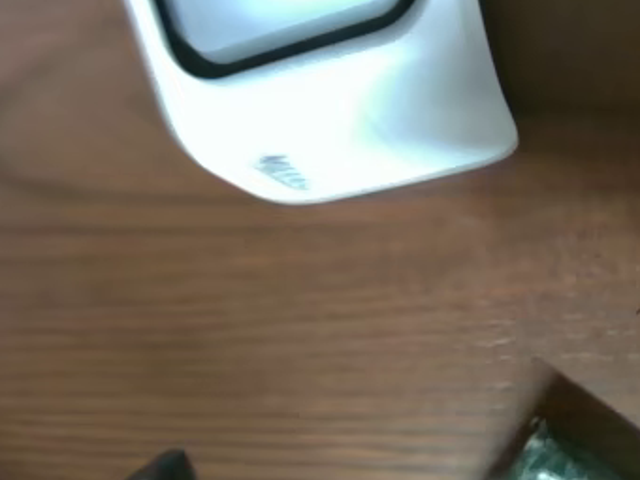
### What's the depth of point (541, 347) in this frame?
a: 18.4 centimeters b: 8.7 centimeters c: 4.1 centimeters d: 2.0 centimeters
a: 18.4 centimeters

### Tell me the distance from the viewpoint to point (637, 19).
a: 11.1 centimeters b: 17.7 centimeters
b: 17.7 centimeters

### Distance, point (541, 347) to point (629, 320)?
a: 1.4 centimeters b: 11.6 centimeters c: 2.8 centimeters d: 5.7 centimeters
c: 2.8 centimeters

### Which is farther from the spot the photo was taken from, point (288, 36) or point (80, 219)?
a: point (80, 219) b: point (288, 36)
a: point (80, 219)

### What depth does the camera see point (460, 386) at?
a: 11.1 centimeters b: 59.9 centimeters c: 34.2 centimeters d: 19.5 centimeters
d: 19.5 centimeters

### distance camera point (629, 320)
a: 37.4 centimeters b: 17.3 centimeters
b: 17.3 centimeters

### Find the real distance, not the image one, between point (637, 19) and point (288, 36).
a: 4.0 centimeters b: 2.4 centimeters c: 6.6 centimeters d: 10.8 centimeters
d: 10.8 centimeters

